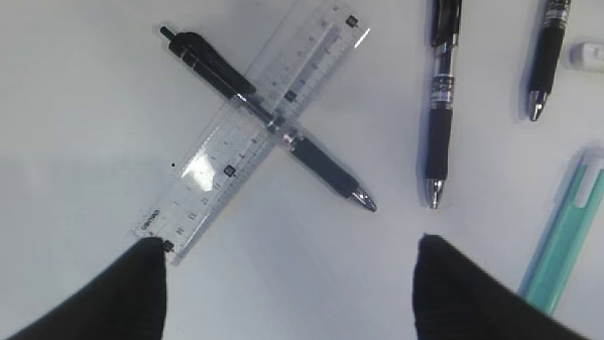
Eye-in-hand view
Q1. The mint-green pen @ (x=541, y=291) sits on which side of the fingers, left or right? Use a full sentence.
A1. For alignment with the mint-green pen @ (x=541, y=291), the direction of travel is right.

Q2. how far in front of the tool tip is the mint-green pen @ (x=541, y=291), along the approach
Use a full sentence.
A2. The fingertips would draw level with the mint-green pen @ (x=541, y=291) after a forward move of 120 mm.

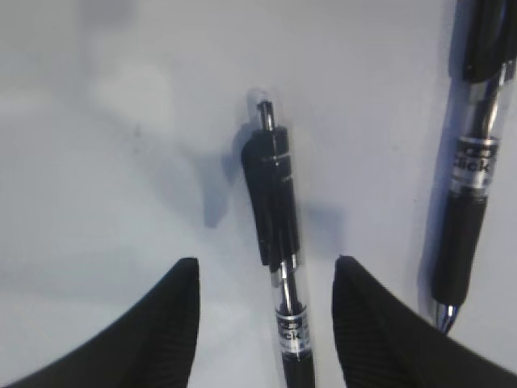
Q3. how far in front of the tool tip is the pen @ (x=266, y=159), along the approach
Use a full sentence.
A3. The fingertips would draw level with the pen @ (x=266, y=159) after a forward move of 18 mm.

